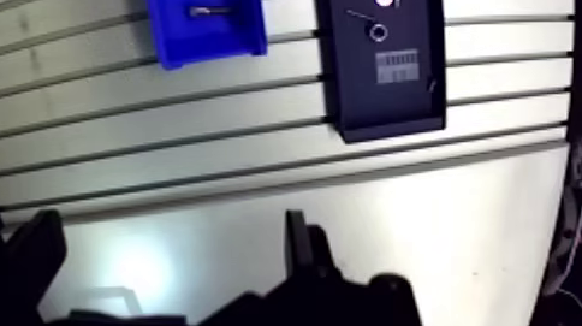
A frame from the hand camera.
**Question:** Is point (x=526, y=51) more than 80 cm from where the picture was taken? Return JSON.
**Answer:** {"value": false}

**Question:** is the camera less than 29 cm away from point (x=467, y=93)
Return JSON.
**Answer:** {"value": false}

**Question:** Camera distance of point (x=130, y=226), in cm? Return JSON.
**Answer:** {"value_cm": 53.7}

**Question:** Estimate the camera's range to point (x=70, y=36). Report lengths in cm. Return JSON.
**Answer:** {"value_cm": 44.7}

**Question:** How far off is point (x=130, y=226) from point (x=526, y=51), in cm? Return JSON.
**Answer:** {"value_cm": 54.4}

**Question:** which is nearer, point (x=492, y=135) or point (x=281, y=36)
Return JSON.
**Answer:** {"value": "point (x=281, y=36)"}

